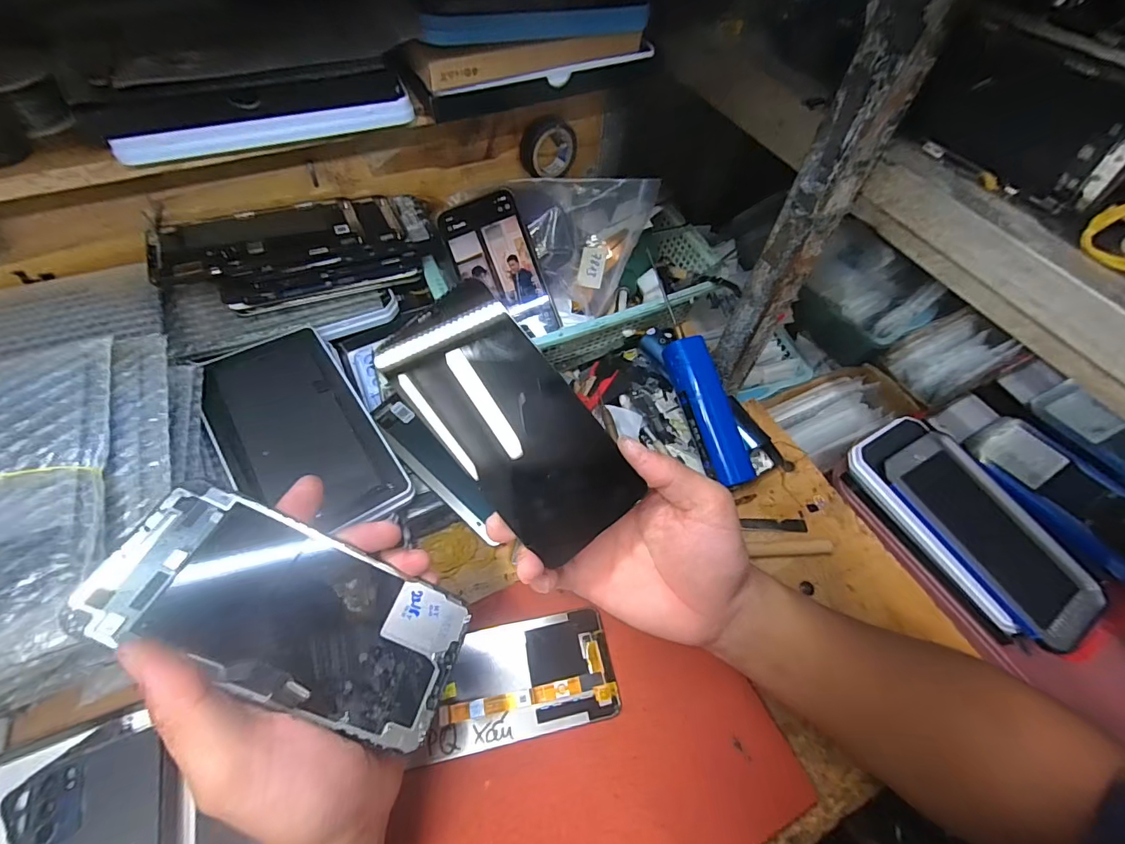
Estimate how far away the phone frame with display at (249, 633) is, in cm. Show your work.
Edges: (93, 571), (439, 702)
Physical size: about 17.7 cm
Apparent size = sqrt((439 - 93)^2 + (702 - 571)^2) = 370 px
Focal length: about 470 px
Depth = focal length * physical size / apparent size = 470 * 17.7 / 370 = 22.5 cm
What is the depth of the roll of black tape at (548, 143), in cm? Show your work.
Edges: (548, 116), (548, 178)
Physical size: about 6.1 cm
Apparent size = 178 - 116 = 62 px
Depth = focal length * physical size / apparent size = 470 * 6.1 / 62 = 46.2 cm
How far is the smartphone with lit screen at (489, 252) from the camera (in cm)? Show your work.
Edges: (473, 196), (534, 335)
Physical size: about 13.9 cm
Apparent size = sqrt((534 - 473)^2 + (335 - 196)^2) = 152 px
Depth = focal length * physical size / apparent size = 470 * 13.9 / 152 = 43.0 cm
